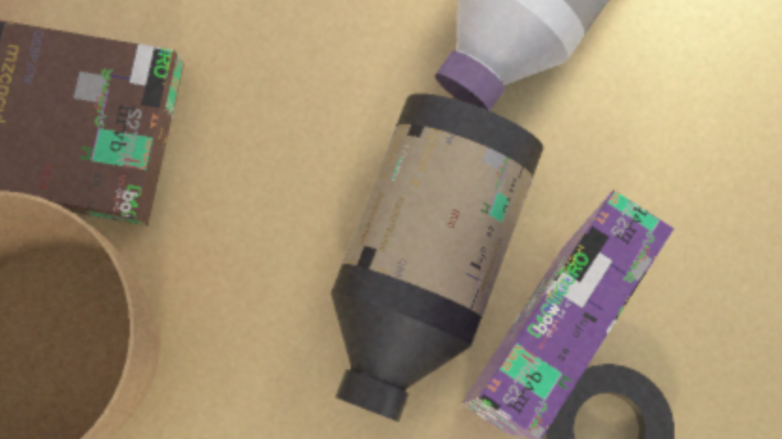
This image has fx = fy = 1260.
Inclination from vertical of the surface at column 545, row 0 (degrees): 71
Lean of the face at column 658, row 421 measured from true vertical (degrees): 90
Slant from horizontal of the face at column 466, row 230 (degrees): 25
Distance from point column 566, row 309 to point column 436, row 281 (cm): 10.2
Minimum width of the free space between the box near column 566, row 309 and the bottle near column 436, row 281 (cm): 1.0
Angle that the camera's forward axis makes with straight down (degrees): 9
